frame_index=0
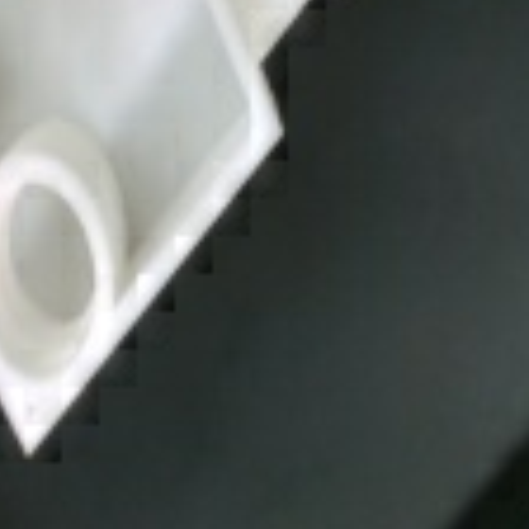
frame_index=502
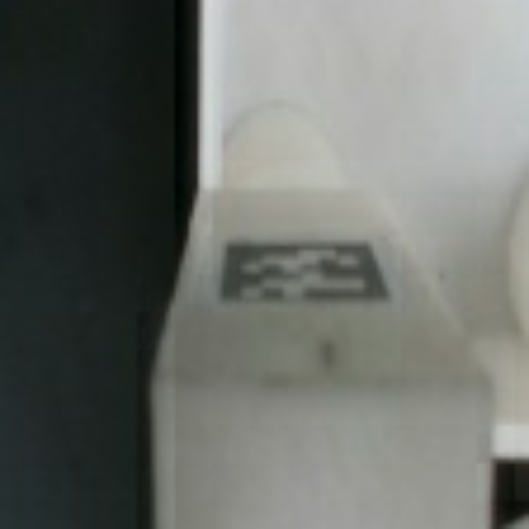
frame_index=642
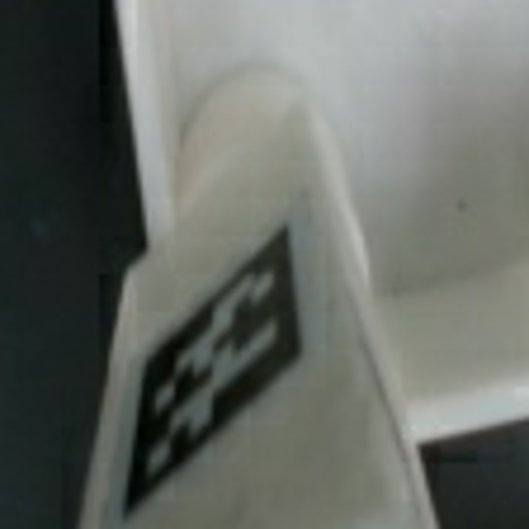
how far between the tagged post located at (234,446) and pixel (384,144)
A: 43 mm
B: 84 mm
B
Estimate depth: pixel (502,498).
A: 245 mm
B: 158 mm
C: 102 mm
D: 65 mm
B
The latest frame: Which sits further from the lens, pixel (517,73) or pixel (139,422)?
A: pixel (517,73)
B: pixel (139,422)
A
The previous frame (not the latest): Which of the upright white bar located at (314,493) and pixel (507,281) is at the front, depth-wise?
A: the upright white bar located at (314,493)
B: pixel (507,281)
A
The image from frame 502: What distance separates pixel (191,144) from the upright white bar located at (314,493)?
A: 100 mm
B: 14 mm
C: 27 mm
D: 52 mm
A
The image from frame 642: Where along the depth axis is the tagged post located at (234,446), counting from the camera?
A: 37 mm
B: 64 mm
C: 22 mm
B
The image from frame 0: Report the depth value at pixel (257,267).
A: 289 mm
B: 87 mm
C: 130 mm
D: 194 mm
D
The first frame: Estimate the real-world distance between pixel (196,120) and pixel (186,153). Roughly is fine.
5 mm.
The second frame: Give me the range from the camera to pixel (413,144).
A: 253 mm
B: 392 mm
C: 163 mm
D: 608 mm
C
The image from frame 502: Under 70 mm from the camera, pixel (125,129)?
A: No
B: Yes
A
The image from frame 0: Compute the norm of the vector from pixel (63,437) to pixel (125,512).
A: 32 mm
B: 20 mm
B
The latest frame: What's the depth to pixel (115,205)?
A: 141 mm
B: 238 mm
A
